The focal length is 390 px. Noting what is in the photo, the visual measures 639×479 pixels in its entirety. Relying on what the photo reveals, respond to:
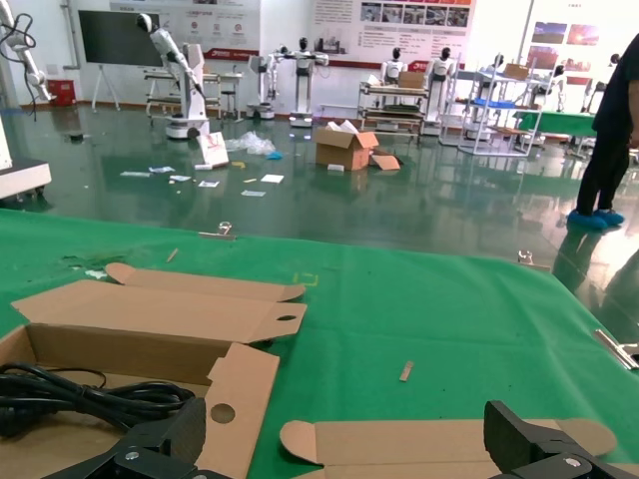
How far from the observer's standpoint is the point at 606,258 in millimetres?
2543

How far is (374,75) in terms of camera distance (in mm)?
5541

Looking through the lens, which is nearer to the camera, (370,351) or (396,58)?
(370,351)

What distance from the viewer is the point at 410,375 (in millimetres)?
444

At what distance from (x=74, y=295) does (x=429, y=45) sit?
5888mm

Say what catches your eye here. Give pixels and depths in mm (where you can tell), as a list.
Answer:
- holed box [241, 394]: 327 mm
- cord [91, 394]

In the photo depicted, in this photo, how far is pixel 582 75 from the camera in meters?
5.039

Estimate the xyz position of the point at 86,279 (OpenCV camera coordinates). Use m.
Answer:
(-0.351, 0.056, 0.578)

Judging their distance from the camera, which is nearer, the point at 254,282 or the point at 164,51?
the point at 254,282

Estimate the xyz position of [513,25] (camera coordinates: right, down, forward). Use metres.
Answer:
(2.511, -2.835, 5.058)

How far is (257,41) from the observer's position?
17.697 feet

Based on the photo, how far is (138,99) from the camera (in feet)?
19.057

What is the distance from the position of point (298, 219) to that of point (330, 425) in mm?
2556

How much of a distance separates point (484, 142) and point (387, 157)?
5.594 ft

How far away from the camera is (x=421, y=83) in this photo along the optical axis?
516.6 cm

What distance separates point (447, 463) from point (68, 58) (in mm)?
7023

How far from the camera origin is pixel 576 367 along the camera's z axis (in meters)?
0.471
